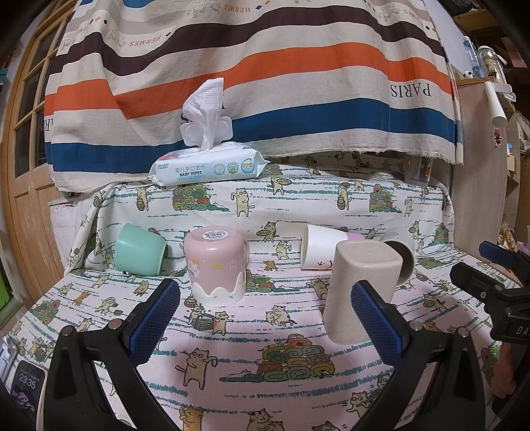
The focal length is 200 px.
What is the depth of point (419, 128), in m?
0.34
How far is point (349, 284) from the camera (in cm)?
17.2
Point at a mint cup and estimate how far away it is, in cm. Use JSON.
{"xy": [138, 252], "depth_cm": 31.0}
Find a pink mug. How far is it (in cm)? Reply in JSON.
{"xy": [216, 252], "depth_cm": 24.1}
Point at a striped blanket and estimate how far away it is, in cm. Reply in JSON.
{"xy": [323, 75], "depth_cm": 34.3}
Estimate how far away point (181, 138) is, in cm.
39.7
